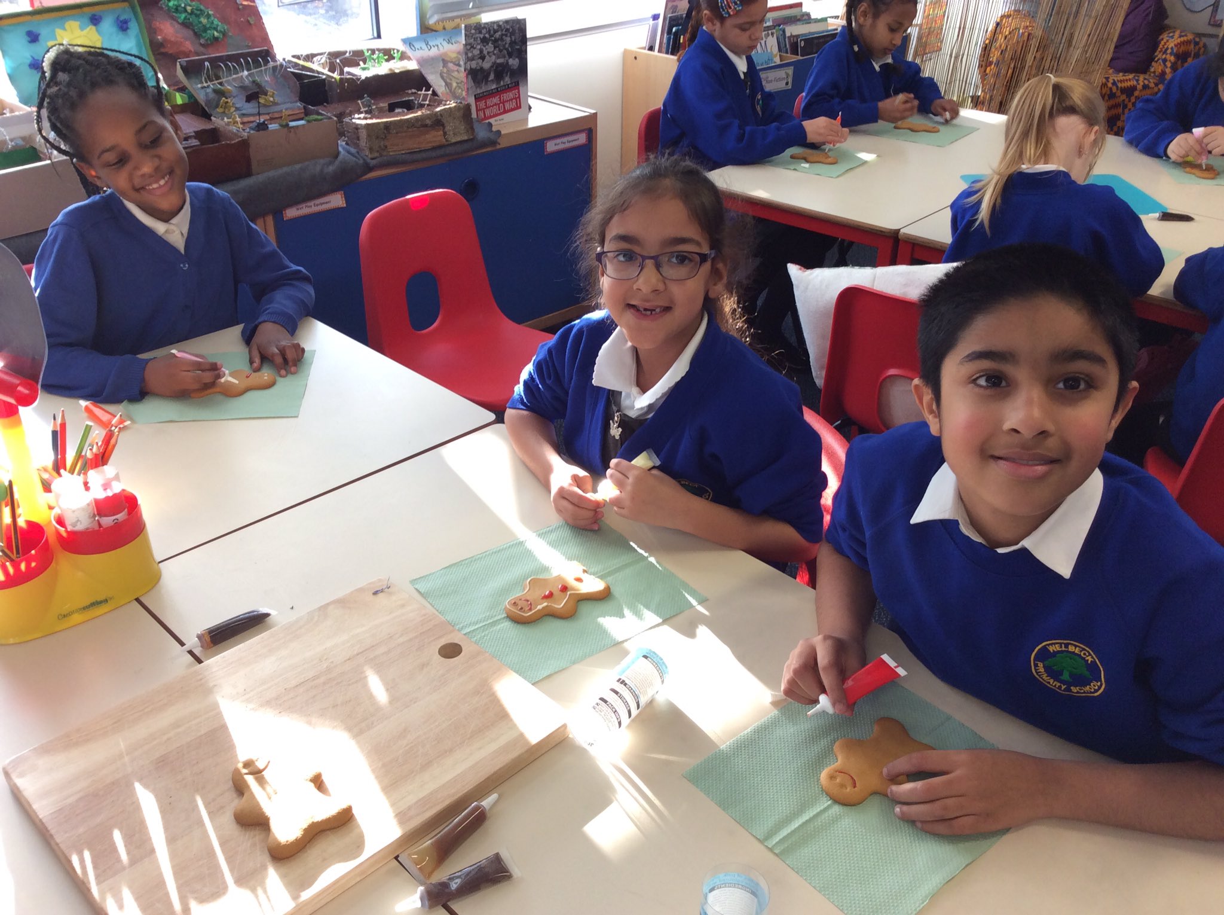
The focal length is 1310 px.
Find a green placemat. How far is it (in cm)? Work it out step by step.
Pixel: (552, 634)
Edge pixels: (430, 603), (704, 595)
Apparent span = sqrt((704 - 430)^2 + (603 - 595)^2) = 274 px
Physical span ≈ 25.8 cm
Depth = focal length * physical span / apparent span = 1310 * 25.8 / 274 = 123.4 cm
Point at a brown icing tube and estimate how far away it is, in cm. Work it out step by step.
Pixel: (447, 841)
Edge pixels: (413, 874), (496, 796)
Apparent span = sqrt((496 - 413)^2 + (874 - 796)^2) = 114 px
Physical span ≈ 8.5 cm
Depth = focal length * physical span / apparent span = 1310 * 8.5 / 114 = 97.7 cm
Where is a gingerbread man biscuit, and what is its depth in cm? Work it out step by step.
Pixel: (285, 806)
Edge pixels: (230, 779), (343, 824)
Apparent span = sqrt((343 - 230)^2 + (824 - 779)^2) = 122 px
Physical span ≈ 9.1 cm
Depth = focal length * physical span / apparent span = 1310 * 9.1 / 122 = 97.7 cm
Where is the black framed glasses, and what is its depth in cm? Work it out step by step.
Pixel: (661, 264)
Edge pixels: (599, 264), (716, 252)
Apparent span = sqrt((716 - 599)^2 + (264 - 252)^2) = 118 px
Physical span ≈ 13.0 cm
Depth = focal length * physical span / apparent span = 1310 * 13.0 / 118 = 144.3 cm
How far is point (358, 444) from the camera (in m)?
1.488
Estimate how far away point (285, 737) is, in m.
1.042
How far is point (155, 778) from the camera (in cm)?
100.5
